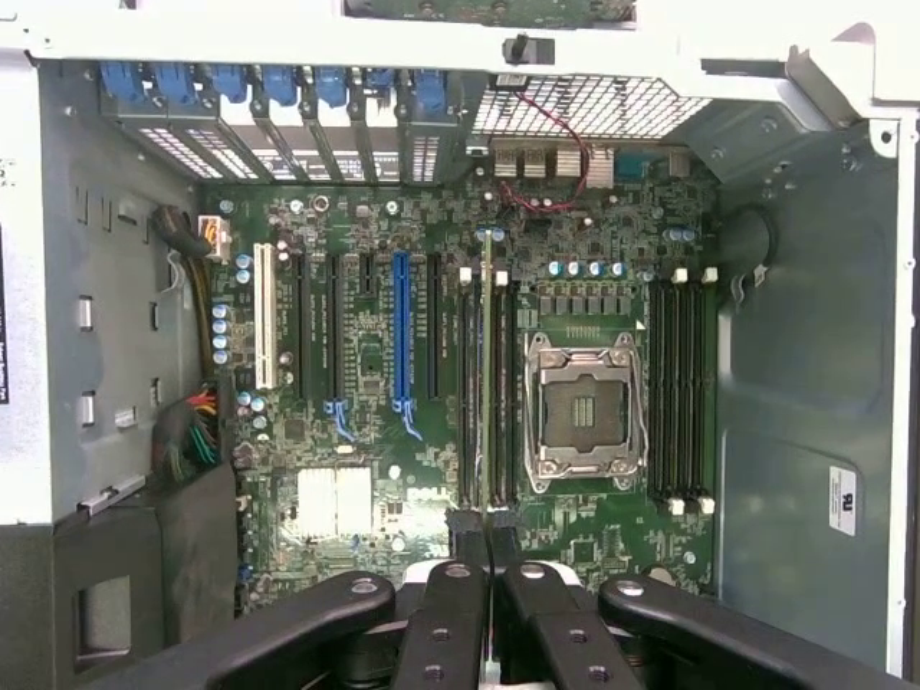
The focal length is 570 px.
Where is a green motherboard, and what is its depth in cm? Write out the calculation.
Pixel: (397, 308)
Edge pixels: (236, 399), (714, 377)
Span in pixels = √((714 - 236)² + (399 - 377)²) = 479 px
Real span ≈ 30.6 cm
Distance from the camera = focal length · real span / span in pixels = 570 · 30.6 / 479 = 36.4 cm
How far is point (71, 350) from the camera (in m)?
0.214
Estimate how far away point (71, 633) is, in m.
0.207
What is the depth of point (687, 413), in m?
0.371
